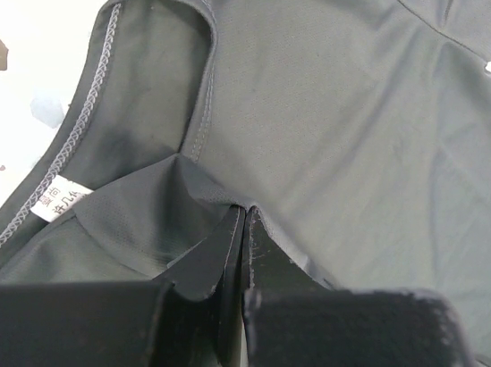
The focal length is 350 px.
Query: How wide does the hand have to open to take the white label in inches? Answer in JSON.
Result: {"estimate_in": 0.5}
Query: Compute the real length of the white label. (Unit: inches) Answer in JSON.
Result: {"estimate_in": 0.9}
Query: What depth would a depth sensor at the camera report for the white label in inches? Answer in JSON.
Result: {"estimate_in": 6.6}
